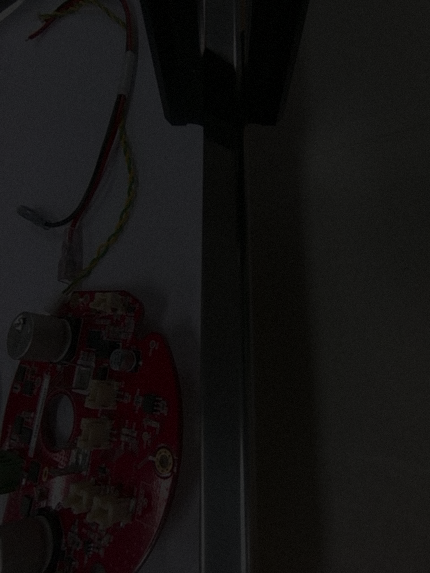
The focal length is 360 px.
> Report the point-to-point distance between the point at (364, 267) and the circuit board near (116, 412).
3.7 inches
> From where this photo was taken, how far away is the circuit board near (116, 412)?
4.9 inches
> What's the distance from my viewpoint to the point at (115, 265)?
5.9 inches
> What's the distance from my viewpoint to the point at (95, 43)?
7.9 inches
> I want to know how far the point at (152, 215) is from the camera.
5.9 inches
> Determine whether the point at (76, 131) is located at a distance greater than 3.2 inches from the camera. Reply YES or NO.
YES
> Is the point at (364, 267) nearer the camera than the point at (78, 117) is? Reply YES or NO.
YES
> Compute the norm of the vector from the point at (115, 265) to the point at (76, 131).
3.5 inches
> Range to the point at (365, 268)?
4.0 inches
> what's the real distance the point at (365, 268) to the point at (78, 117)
6.7 inches
